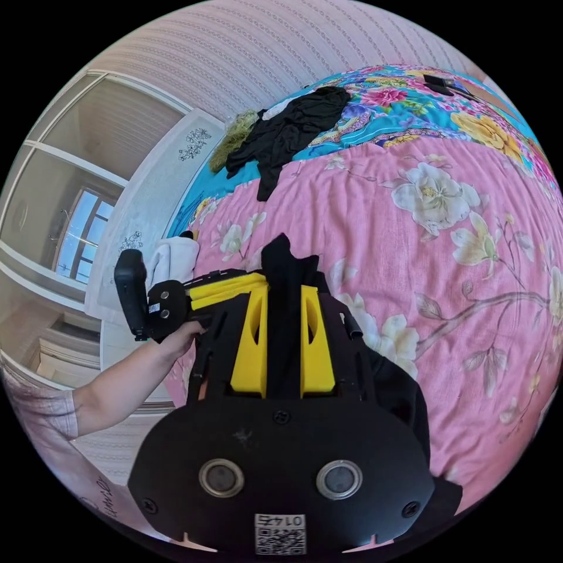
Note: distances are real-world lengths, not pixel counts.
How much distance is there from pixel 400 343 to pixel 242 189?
55.0cm

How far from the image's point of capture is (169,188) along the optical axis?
88.8 cm

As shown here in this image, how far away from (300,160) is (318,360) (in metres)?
0.438

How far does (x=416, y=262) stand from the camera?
0.159 metres

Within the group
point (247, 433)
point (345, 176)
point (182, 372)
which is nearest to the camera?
point (247, 433)

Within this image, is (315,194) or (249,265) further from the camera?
(249,265)

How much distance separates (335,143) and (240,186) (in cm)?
32.3

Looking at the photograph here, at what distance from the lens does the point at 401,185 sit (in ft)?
0.580

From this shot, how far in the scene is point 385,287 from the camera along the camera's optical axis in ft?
0.581

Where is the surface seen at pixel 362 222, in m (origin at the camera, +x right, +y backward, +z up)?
(0.115, -0.209, 0.092)

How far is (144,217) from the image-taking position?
824mm

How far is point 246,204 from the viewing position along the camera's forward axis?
41.4 cm

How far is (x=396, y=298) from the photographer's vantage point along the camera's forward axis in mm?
167

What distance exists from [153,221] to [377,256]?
1297 millimetres

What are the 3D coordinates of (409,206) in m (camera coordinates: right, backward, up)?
(0.173, -0.168, 0.110)

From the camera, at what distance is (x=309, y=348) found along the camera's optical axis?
0.239ft

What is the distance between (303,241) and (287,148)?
12.98 inches

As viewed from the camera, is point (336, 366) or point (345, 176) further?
point (345, 176)

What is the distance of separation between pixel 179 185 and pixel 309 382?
4.619ft

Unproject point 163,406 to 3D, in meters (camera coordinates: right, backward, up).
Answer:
(-1.244, -1.153, -1.239)

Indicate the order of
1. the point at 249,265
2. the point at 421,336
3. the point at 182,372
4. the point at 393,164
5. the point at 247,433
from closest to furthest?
1. the point at 247,433
2. the point at 421,336
3. the point at 393,164
4. the point at 249,265
5. the point at 182,372

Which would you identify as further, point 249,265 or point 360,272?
point 249,265

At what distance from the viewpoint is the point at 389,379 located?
0.429 ft
